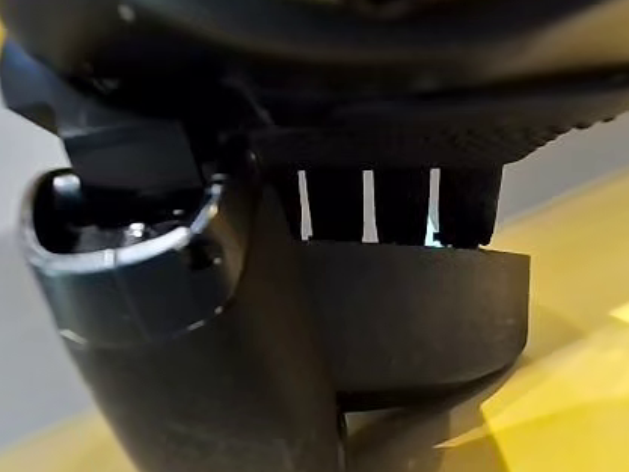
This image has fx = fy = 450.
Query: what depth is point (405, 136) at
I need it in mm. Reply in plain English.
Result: The camera is separated from point (405, 136) by 63 millimeters.
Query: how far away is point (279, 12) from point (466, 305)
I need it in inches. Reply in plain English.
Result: As the crow flies, point (466, 305) to point (279, 12) is 3.0 inches.
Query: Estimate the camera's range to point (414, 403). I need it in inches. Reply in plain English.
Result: Point (414, 403) sits 4.4 inches from the camera.
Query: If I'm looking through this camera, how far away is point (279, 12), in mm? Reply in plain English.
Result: Point (279, 12) sits 47 millimeters from the camera.
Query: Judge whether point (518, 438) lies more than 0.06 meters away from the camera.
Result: Yes
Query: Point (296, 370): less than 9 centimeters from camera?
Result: Yes
